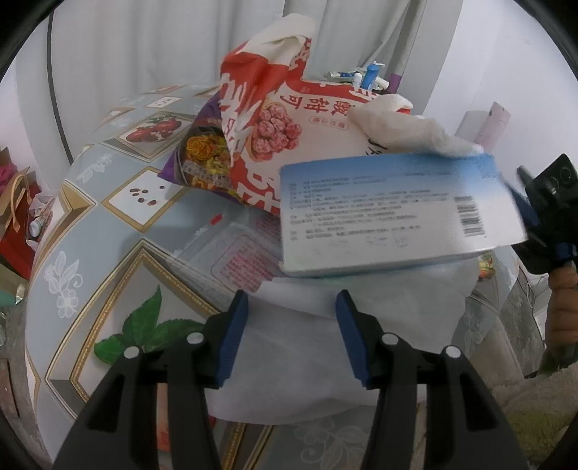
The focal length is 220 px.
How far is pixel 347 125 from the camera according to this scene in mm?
172

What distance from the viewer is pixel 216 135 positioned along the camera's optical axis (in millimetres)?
164

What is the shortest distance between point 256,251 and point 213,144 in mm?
94

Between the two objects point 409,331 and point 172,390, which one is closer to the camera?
point 172,390

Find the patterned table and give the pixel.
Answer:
(108, 224)

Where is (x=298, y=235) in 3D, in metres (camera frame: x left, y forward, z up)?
(-0.006, 0.123, 0.004)

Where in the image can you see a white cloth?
[408,126]

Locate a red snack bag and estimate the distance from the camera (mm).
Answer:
[289,119], 180 mm

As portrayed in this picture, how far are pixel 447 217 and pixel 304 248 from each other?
8.9 cm

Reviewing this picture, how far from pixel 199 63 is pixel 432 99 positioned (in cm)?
131.3

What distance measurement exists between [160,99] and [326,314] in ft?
1.555

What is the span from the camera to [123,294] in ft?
0.362

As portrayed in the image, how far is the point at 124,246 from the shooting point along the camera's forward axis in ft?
0.430

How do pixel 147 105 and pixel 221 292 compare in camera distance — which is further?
pixel 147 105

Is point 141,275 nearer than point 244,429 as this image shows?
No

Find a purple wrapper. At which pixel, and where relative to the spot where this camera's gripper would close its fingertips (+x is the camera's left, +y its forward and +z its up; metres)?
(195,162), offset (0.067, 0.012, 0.093)

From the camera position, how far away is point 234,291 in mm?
131

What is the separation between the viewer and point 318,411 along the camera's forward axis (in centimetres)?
9.6

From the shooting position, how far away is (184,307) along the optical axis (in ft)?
0.388

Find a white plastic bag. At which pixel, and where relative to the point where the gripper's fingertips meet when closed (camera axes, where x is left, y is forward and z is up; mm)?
(325, 354), offset (-21, -19, -27)

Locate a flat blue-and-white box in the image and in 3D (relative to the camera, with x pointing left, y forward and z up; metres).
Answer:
(393,209), at (-0.063, 0.121, 0.020)

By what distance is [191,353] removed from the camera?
0.065m

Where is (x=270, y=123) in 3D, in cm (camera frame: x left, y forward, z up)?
(1.5, 17.1, 10.4)
